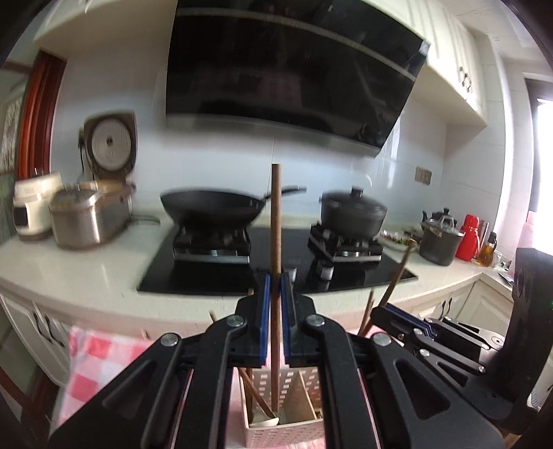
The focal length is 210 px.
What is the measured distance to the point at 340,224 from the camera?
2.113ft

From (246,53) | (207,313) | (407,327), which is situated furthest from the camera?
(246,53)

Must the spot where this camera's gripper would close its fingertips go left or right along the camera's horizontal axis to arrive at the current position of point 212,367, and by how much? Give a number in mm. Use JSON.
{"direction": "left", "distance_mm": 19}

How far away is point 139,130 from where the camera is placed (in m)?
0.681

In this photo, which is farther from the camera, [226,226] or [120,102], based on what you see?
[120,102]

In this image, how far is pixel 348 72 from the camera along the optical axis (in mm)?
565

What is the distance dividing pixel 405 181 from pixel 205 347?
1323 millimetres

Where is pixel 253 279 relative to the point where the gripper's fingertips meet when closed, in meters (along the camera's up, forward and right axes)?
(-0.089, 0.369, -0.052)

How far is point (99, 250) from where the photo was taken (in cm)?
47.3

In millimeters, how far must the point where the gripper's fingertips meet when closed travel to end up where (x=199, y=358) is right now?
79

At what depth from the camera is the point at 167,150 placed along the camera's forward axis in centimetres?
74.6

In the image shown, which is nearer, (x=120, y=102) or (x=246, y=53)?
(x=246, y=53)

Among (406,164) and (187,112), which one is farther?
(406,164)

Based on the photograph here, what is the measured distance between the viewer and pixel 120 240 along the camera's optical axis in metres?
0.559

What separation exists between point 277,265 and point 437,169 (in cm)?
153.9

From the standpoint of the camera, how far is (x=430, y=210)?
120.8cm

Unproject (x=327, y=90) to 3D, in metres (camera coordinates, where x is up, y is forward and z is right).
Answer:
(0.482, 0.623, 0.181)

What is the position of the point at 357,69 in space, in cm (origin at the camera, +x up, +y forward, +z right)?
(55.3, 55.5, 28.8)

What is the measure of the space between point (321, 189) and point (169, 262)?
725mm

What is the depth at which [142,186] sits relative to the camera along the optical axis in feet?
2.512

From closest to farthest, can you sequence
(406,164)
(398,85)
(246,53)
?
(246,53) < (398,85) < (406,164)

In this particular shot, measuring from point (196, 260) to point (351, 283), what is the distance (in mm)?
413

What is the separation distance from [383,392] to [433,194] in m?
1.569

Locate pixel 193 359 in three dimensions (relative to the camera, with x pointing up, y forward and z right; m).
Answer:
(-0.047, 0.061, -0.029)

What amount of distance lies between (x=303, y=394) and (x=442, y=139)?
161.7cm

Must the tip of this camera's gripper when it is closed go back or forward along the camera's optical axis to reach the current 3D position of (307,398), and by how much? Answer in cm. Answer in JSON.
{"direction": "forward", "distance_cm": 5.6}

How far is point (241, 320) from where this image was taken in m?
0.078
